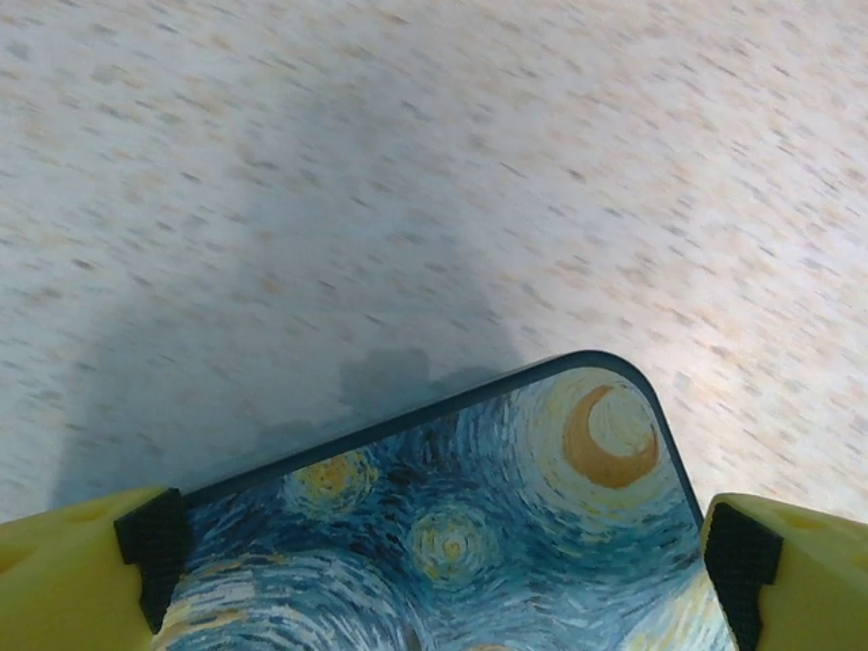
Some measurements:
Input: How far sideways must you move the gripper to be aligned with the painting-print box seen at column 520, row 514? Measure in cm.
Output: right: 1.5 cm
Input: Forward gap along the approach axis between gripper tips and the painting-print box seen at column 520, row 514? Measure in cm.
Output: 0.6 cm
